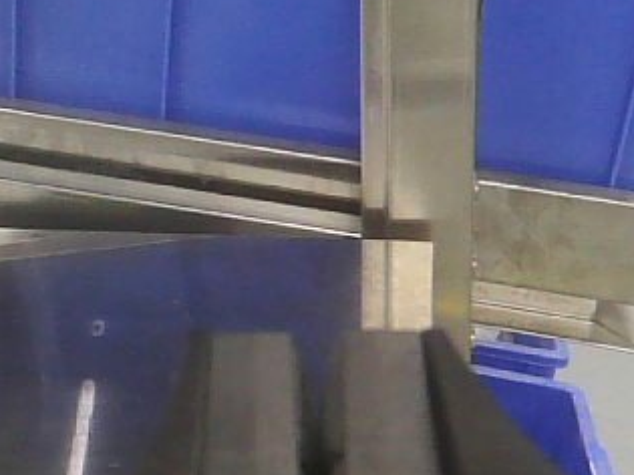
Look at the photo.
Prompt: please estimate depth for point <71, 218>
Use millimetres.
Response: 592mm

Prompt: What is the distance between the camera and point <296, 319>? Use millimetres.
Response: 474mm

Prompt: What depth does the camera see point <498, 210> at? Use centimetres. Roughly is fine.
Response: 60cm

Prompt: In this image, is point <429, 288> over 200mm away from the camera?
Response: yes

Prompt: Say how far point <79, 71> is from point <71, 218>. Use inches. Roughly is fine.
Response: 4in

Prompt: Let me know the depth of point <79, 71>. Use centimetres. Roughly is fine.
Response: 62cm

